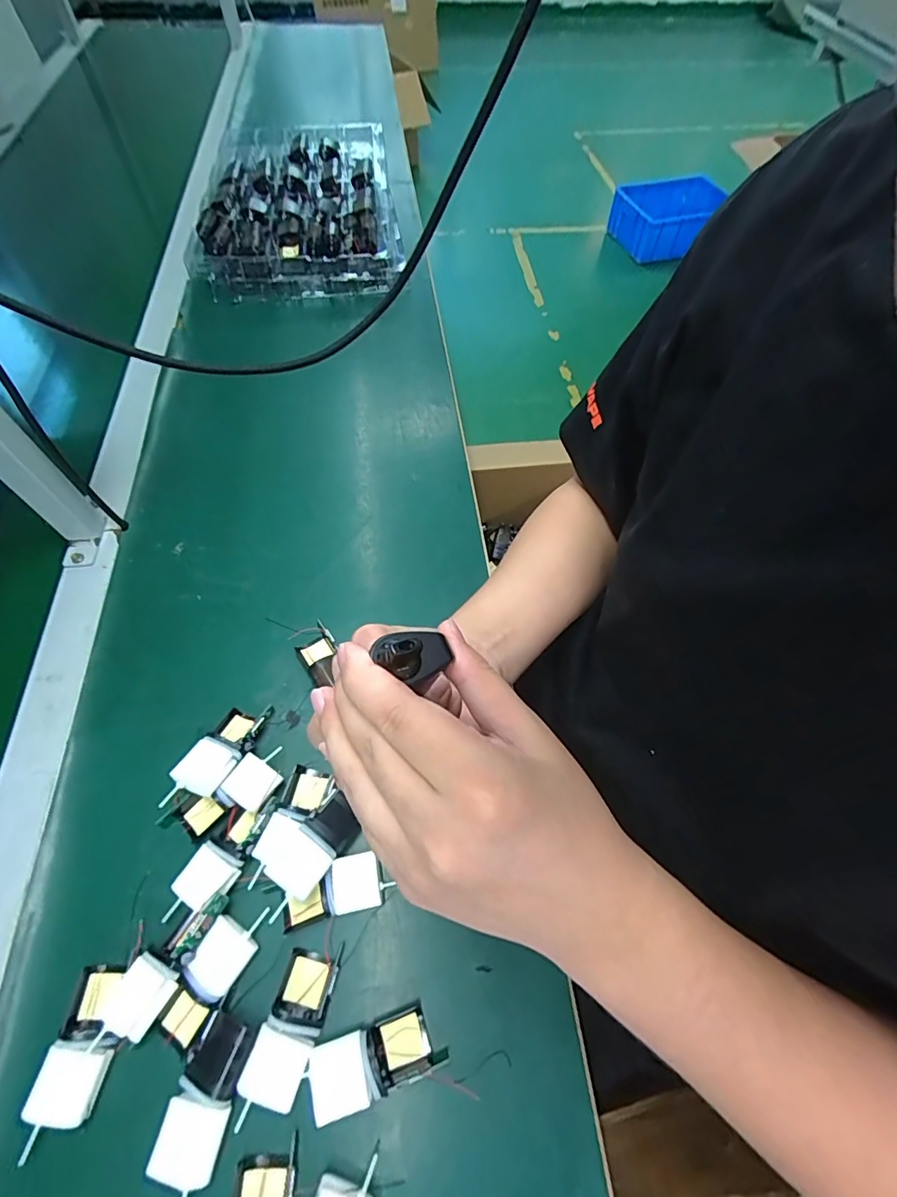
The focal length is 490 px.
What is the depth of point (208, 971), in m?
0.33
